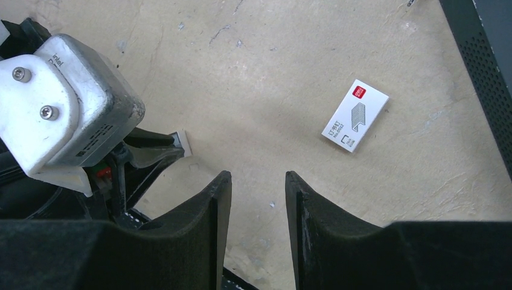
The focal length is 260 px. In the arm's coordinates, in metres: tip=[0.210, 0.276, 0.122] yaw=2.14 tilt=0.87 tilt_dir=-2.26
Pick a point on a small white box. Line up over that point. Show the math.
Small white box: pixel (363, 103)
Going straight down, the gripper lands at: (299, 155)
Offset right in the image ≈ 0.056 m
Offset up in the image ≈ 0.047 m
Image right, in the arm's axes = (cos(yaw), sin(yaw)) = (cos(2.14), sin(2.14)) = (-0.539, 0.842)
Image up, in the arm's axes = (-sin(yaw), cos(yaw)) = (-0.842, -0.539)
Move = offset right · image right + offset up · image up = 0.056 · (-0.539, 0.842) + 0.047 · (-0.842, -0.539) = (-0.070, 0.022) m
Goal = tip + move = (0.210, 0.276) + (-0.070, 0.022) = (0.140, 0.298) m
Distance to move = √((-0.070)² + 0.022²) = 0.073 m
Lined up before the move (within 0.02 m)? 0.073 ≥ 0.02, so no
